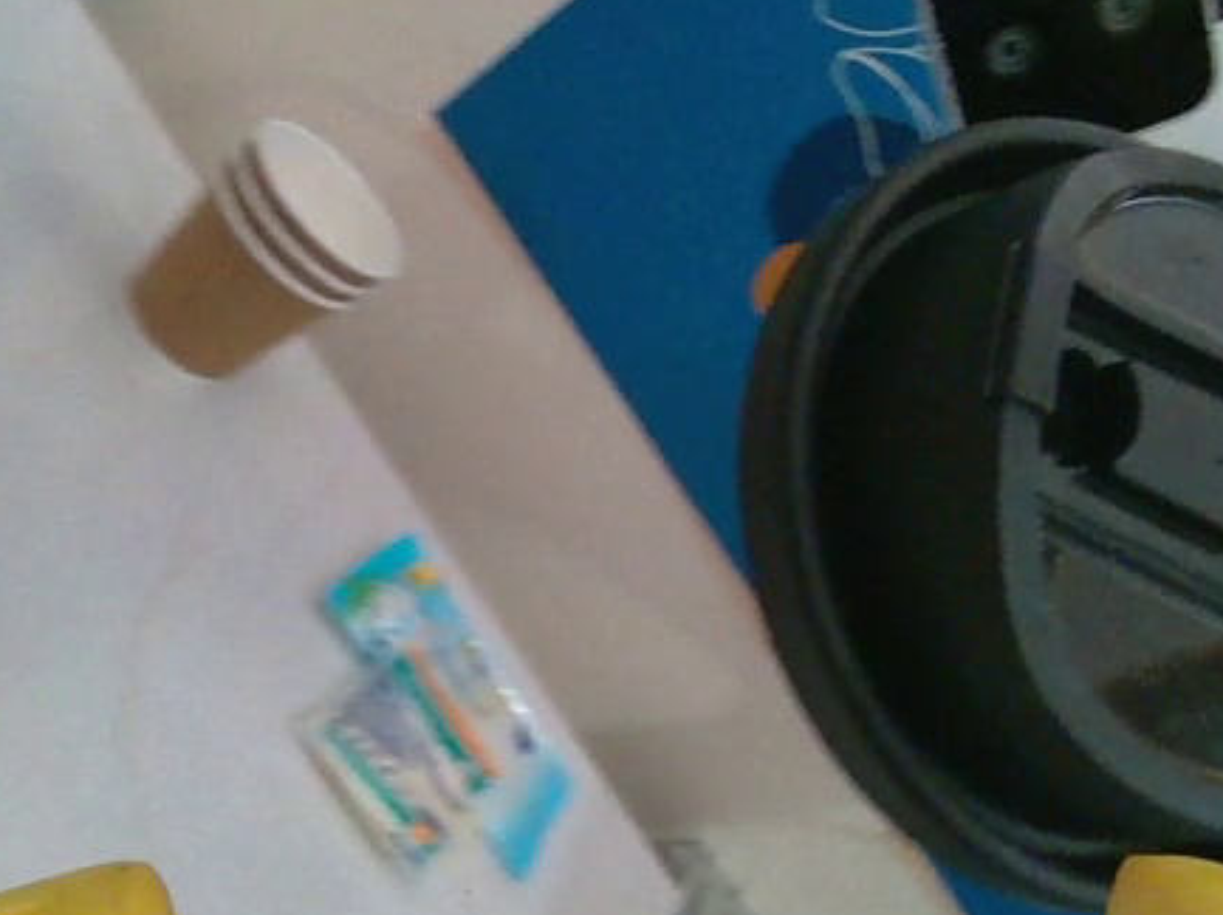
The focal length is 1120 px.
- If the robot picked up the lid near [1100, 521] and set it down at the cup, would the object move farther from the camera or closer to the camera?
- farther
- To bring the lid to the cup, is the motion to the right or to the left in the image?
- left
- Is the cup narrower than 10 cm or not?
- yes
- Looking at the frame, which way is the cup from the lid, up or down?
- up
